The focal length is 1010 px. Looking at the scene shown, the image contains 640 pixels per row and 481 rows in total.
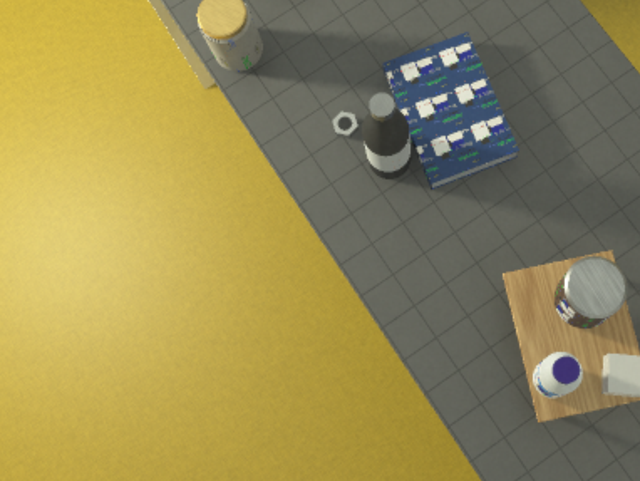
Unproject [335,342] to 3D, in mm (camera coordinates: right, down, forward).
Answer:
(36, 225, 2264)

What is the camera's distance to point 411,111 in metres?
1.385

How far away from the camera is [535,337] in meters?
1.273

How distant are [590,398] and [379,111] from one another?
0.443 metres

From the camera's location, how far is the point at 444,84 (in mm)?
1387

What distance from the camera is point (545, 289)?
1.284 m

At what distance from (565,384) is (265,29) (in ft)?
2.222

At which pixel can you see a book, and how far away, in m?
(449, 111), 1.379 m

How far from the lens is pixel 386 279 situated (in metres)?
1.376

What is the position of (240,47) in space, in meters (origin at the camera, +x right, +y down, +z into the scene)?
(-0.109, -0.264, 1.378)

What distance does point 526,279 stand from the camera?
1.289 m

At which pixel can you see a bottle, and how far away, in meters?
[386,138], 1.246 meters

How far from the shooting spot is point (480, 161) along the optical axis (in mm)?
1360

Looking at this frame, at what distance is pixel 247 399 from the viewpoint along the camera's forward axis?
7.418 feet
